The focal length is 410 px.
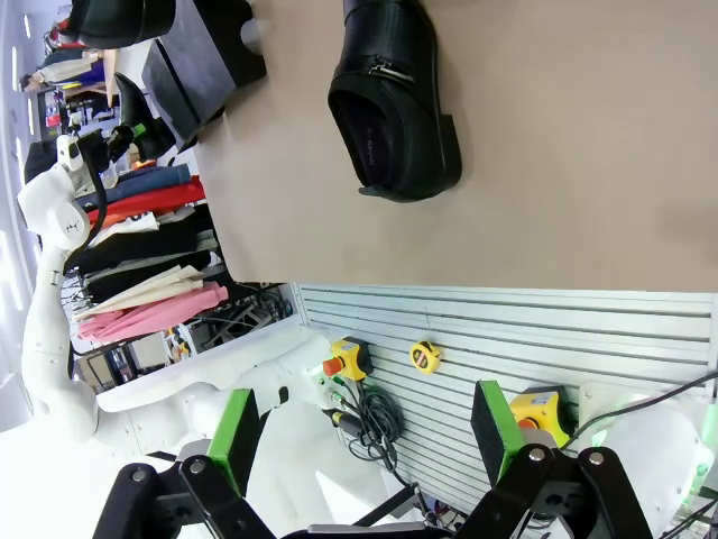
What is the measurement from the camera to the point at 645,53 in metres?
0.211

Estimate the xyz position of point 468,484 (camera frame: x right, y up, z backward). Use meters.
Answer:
(0.233, -0.449, -0.787)

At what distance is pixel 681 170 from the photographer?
22.4 cm

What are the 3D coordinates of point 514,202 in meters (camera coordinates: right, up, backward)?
(0.142, 0.070, -0.356)

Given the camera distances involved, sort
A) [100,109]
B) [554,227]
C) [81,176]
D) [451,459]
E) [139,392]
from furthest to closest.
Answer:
[100,109] > [139,392] > [451,459] > [81,176] > [554,227]

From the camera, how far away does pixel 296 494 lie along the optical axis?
1452 millimetres

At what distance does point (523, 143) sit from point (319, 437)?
1.447 metres

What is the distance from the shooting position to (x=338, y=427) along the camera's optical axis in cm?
119.7

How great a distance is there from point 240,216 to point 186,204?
1198 mm

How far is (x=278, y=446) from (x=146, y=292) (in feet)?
3.080

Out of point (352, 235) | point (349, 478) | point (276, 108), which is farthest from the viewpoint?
point (349, 478)

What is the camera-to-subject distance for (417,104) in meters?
0.344

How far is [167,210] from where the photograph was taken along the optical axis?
5.867ft

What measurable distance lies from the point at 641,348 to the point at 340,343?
0.665 metres

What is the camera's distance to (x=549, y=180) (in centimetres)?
32.0

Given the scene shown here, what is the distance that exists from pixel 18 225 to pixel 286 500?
6.640m

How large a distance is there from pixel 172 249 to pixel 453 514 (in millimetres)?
1630

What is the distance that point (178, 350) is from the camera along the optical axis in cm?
341.2

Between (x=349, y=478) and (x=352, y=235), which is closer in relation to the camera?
(x=352, y=235)

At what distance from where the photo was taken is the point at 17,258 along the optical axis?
4.590 metres

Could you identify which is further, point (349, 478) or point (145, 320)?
point (145, 320)

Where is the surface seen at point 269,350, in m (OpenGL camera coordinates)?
(-0.492, -0.392, -2.132)

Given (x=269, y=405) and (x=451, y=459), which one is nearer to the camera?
(x=451, y=459)
